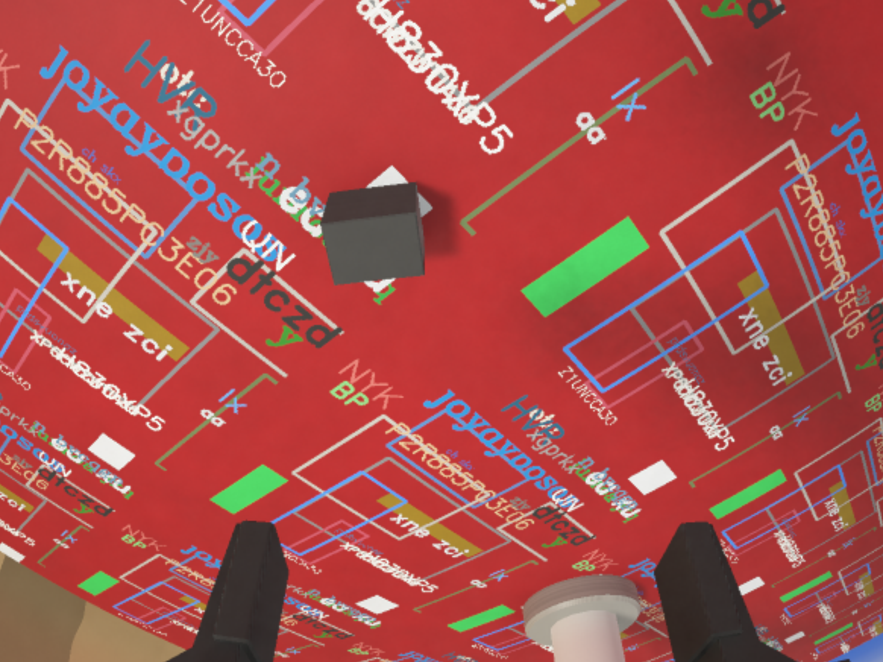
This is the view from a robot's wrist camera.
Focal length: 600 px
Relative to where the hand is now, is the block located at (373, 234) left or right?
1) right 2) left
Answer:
2
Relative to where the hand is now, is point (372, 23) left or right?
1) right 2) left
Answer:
2
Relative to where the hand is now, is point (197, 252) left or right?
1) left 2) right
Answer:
1
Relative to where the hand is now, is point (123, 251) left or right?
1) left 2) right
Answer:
1
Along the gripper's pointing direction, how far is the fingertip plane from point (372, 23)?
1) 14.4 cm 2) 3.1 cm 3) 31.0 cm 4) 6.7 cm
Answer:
1
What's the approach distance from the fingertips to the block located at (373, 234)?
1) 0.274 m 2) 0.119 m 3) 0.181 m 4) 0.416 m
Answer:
2
